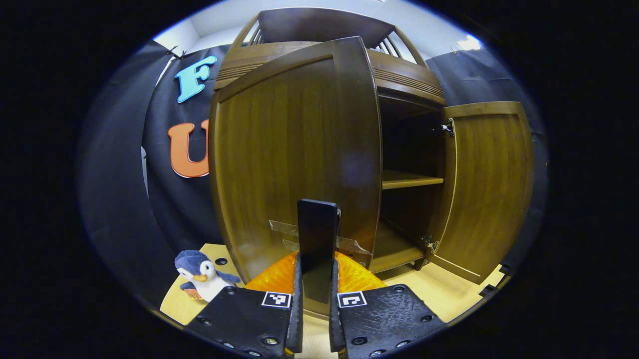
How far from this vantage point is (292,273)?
0.094 meters

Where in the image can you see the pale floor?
(449, 299)

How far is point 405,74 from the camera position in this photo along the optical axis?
25.3cm

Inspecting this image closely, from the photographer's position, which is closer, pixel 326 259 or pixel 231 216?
pixel 326 259

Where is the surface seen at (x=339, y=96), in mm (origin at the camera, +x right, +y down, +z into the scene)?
(21, -92, 132)

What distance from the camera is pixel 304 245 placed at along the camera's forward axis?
0.115 metres

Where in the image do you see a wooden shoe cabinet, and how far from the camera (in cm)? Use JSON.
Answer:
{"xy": [399, 75], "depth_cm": 25.2}

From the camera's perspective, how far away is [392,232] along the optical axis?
56.8 centimetres

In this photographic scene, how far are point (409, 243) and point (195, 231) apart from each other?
3.127ft

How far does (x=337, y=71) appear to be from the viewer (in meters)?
0.124

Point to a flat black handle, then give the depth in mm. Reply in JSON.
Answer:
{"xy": [317, 234], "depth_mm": 108}

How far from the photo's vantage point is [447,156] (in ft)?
1.006

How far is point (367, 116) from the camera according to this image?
12.6 centimetres

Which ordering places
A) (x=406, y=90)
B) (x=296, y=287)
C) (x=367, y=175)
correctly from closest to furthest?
(x=296, y=287) → (x=367, y=175) → (x=406, y=90)

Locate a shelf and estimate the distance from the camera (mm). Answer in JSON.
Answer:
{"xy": [407, 179], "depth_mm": 328}

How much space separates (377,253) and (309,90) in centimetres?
52.6

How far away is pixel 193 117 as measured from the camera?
0.532 metres

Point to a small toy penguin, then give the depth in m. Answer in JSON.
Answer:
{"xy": [201, 274], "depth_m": 0.223}

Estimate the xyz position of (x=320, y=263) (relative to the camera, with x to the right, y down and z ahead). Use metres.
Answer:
(0.002, 0.072, 0.111)

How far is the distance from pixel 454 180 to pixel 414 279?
378mm

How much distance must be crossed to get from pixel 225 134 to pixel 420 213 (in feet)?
1.839

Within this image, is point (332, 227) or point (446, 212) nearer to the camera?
point (332, 227)
